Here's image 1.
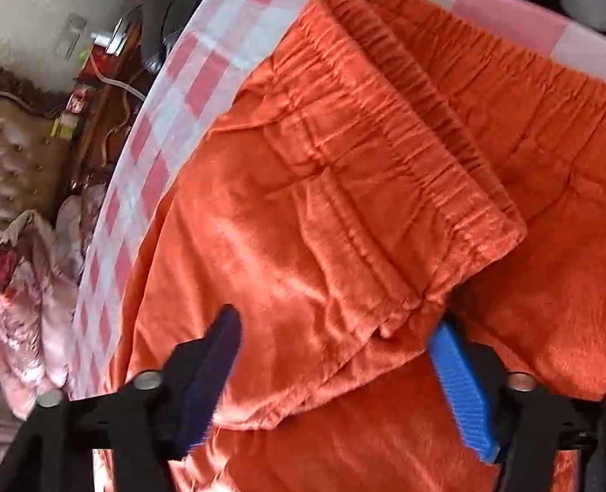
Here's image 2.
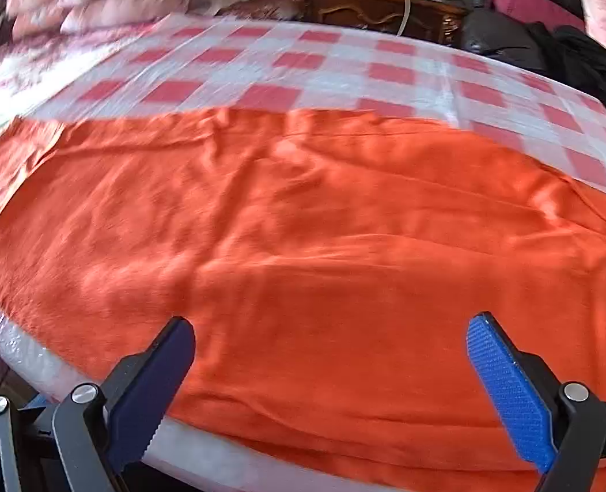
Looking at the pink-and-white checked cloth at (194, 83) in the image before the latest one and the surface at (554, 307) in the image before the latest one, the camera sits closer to the surface at (554, 307) in the image before the latest one.
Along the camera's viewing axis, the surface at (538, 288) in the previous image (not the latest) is 9 cm out.
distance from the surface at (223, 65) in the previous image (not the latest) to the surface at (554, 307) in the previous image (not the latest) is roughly 29 cm
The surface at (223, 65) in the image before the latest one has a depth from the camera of 27 cm.
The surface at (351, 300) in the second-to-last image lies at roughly 10 cm from the camera.
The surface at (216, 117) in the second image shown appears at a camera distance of 27 cm.
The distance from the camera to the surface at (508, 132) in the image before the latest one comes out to 10 cm.
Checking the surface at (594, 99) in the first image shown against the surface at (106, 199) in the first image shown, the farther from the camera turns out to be the surface at (106, 199) in the first image shown.
